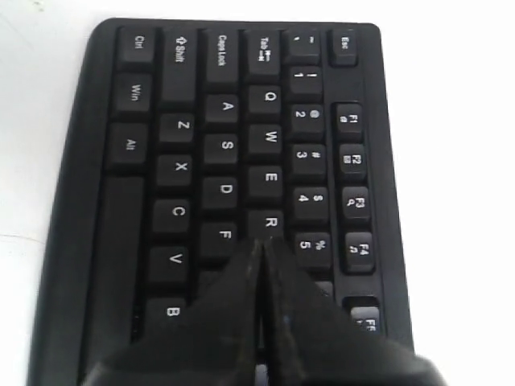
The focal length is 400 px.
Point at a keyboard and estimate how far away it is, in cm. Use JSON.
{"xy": [185, 71], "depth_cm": 17.3}
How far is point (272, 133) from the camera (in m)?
0.17
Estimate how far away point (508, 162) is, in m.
0.19
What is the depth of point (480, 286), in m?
0.17
